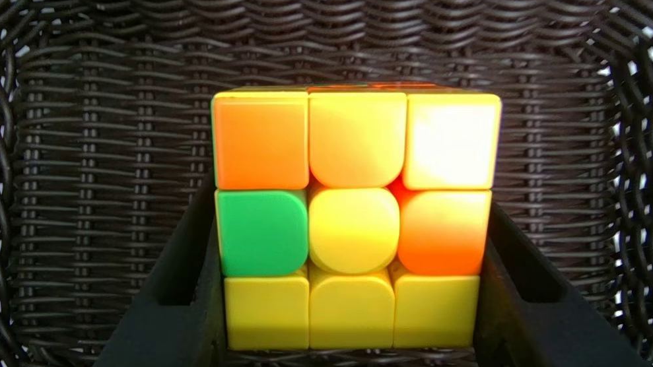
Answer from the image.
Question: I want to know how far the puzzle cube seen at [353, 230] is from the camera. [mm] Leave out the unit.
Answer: 94

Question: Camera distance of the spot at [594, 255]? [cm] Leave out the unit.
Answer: 17.0

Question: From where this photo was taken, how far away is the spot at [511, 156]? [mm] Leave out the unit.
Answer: 169

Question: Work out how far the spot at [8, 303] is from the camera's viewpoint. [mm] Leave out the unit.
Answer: 148

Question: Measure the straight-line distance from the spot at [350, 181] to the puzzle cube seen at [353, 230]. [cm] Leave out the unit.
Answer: 1.1

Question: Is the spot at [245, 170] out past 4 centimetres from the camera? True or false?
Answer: True

